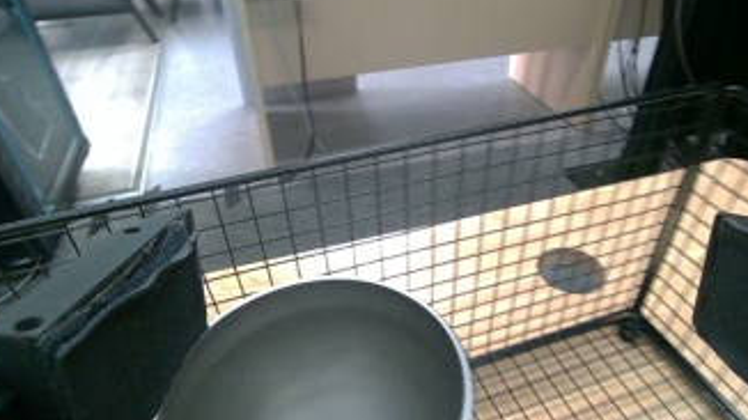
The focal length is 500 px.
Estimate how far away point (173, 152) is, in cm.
182.6
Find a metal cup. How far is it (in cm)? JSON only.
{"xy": [313, 393], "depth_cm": 17.8}
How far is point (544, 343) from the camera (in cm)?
31.3
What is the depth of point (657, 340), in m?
0.311
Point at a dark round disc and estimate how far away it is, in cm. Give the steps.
Pixel: (572, 269)
Edges: (538, 270), (604, 270)
Apparent size = 604 − 538 = 66 px
Actual size ≈ 5.0 cm
Depth = focal length × actual size / apparent size = 500 × 5.0 / 66 = 37.9 cm
